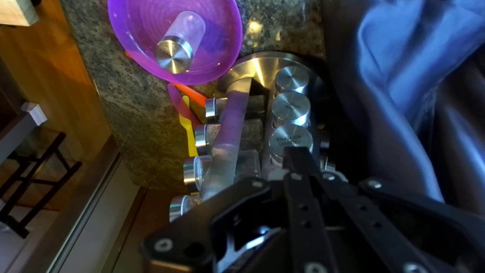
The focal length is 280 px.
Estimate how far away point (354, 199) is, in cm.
10.3
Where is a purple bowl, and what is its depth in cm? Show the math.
Location: (142, 18)
Opposite edges: (120, 42), (241, 42)
Size in the image = 241 − 120 = 121 px
True size ≈ 17.9 cm
Depth = focal length × true size / size in the image = 280 × 17.9 / 121 = 41.4 cm
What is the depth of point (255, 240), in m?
0.12
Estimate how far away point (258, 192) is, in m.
0.12
